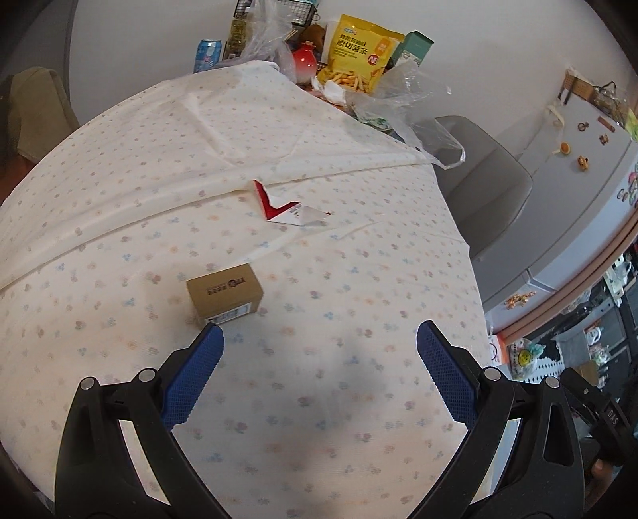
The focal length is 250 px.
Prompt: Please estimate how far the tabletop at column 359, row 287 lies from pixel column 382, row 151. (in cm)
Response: 32.1 centimeters

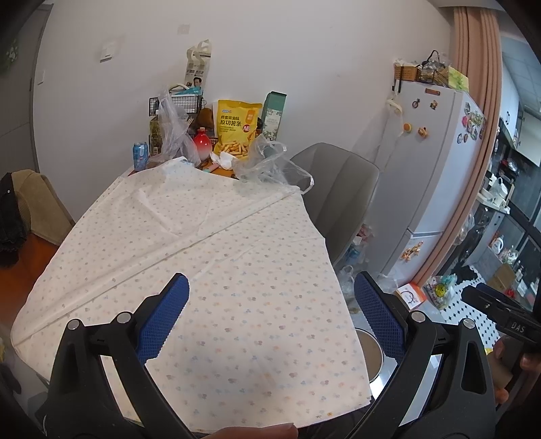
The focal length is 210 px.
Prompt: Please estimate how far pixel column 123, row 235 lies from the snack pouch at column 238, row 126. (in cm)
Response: 66.3 centimeters

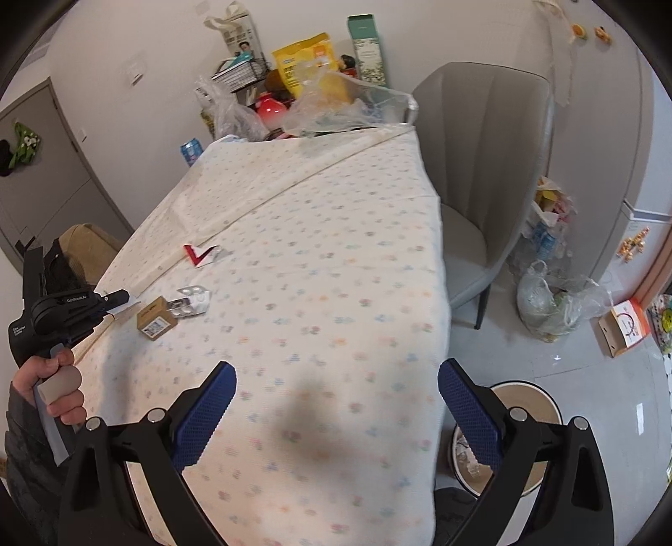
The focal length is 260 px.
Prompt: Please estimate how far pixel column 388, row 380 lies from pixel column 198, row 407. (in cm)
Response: 12.8 centimeters

